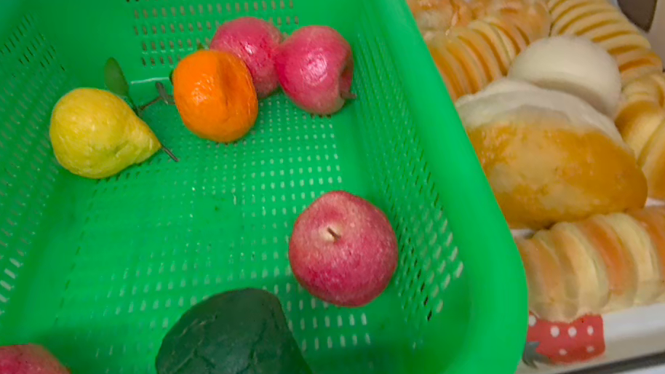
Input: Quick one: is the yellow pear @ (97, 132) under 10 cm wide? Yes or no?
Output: yes
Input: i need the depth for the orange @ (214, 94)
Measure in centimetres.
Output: 32.7 cm
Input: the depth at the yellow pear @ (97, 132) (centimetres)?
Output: 30.5 cm
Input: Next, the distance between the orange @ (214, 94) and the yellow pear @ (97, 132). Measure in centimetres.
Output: 7.5 cm
